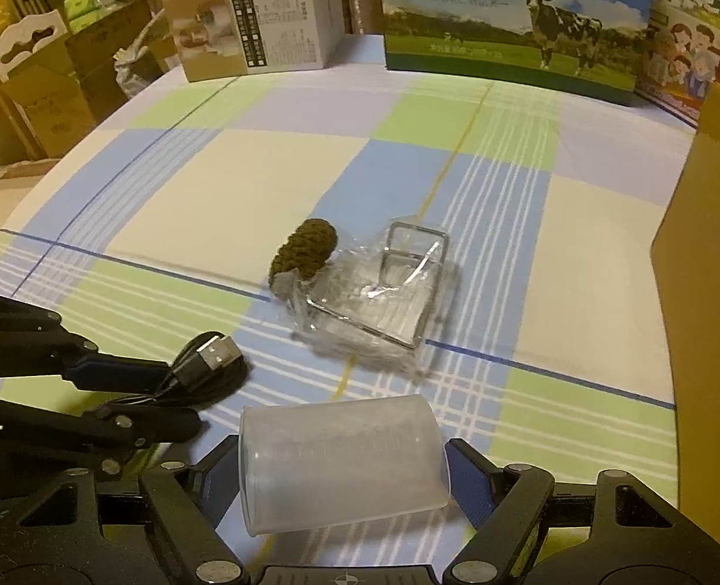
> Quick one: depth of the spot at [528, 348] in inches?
8.2 inches.
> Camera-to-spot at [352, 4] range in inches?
44.6 inches.
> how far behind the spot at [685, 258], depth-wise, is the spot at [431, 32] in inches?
7.9 inches.
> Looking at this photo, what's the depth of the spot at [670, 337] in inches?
7.8 inches.
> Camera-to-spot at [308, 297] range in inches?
7.8 inches.
